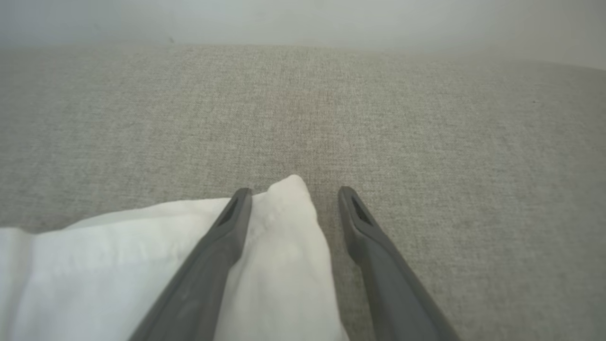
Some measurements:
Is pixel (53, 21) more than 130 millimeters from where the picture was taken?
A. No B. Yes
B
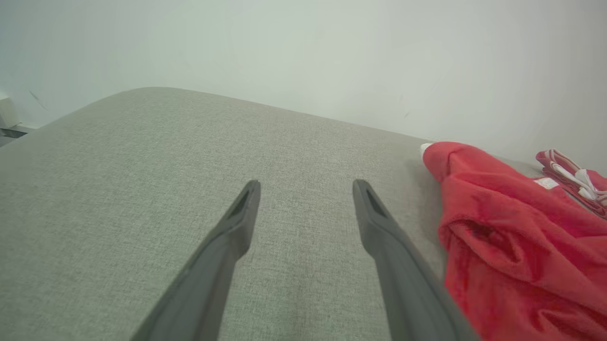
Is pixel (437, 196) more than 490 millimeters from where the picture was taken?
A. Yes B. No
B
